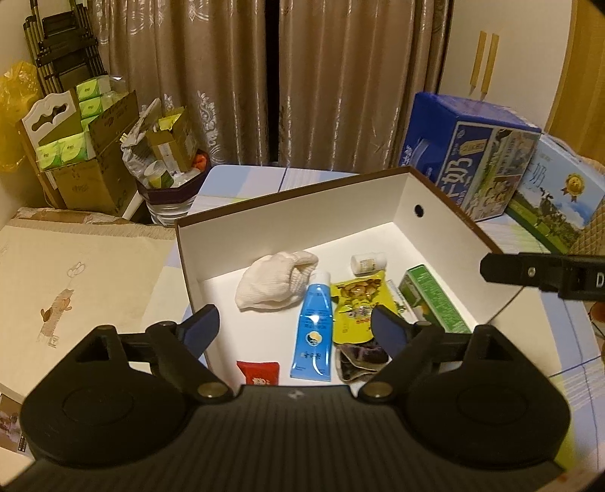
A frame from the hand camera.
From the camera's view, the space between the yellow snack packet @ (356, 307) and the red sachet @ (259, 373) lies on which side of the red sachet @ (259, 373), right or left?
right
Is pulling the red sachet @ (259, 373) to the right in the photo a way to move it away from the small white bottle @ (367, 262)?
no
